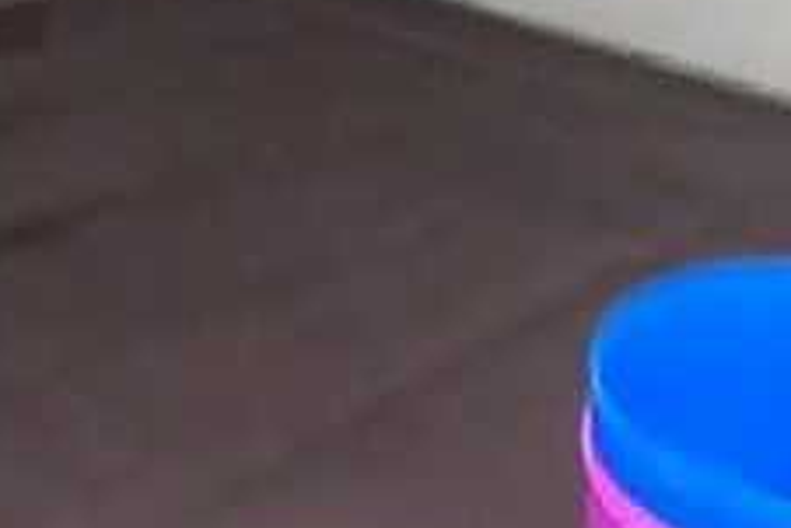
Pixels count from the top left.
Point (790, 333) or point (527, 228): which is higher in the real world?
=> point (790, 333)
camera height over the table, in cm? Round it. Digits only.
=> 20
